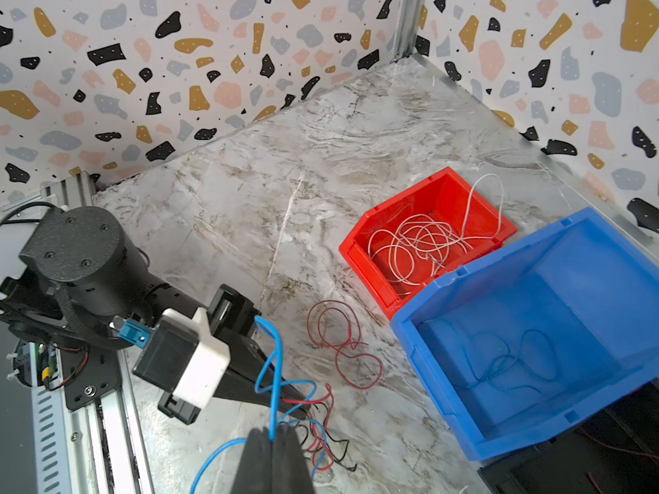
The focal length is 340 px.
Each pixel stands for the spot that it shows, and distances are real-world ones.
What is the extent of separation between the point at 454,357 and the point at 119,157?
66.2cm

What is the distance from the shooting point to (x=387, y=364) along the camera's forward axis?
1.470ft

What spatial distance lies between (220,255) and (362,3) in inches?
21.49

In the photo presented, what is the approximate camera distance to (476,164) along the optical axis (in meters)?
0.621

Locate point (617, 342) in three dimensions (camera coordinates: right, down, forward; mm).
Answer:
(327, 104, 455)

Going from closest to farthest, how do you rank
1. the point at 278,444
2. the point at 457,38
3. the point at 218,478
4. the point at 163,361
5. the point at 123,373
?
the point at 278,444
the point at 163,361
the point at 218,478
the point at 123,373
the point at 457,38

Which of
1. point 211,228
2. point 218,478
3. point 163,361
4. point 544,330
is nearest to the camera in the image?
point 163,361

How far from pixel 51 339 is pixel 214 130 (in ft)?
1.588

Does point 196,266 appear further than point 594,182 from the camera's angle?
No

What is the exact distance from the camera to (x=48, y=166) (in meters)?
0.554

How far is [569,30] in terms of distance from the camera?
0.557 metres

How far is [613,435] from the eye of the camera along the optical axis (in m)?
0.421

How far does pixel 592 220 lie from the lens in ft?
1.405

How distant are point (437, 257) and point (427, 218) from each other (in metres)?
0.059

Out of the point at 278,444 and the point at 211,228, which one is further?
the point at 211,228

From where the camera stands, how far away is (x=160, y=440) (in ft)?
1.264

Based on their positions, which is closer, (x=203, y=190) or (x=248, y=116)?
(x=203, y=190)

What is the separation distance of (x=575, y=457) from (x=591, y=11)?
0.526 m

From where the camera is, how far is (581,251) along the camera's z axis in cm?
45.2

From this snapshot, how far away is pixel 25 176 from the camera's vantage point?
1.772ft

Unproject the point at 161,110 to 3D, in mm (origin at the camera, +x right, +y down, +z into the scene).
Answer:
(-321, -244, 609)

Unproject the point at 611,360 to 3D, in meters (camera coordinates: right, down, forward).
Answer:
(0.326, 0.126, 0.462)

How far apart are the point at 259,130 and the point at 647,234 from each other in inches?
24.84
